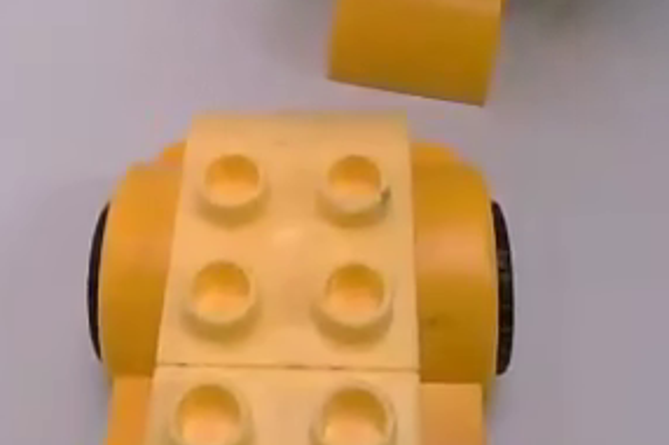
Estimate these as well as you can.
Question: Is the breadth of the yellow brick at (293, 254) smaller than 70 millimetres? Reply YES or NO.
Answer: YES

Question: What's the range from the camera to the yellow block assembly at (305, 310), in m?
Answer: That's 0.114 metres.

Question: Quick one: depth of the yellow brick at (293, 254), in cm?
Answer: Looks like 11.8 centimetres.

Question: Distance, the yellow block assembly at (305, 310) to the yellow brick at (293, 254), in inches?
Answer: They're about 0.3 inches apart.

